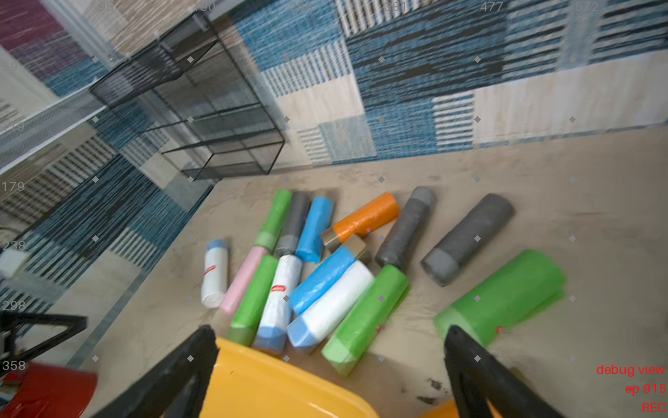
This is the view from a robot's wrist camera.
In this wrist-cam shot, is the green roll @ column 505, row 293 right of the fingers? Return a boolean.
True

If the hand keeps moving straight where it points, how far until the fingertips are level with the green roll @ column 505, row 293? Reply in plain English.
Along the tool axis, the green roll @ column 505, row 293 sits beyond the tool tip by 14.1 cm.

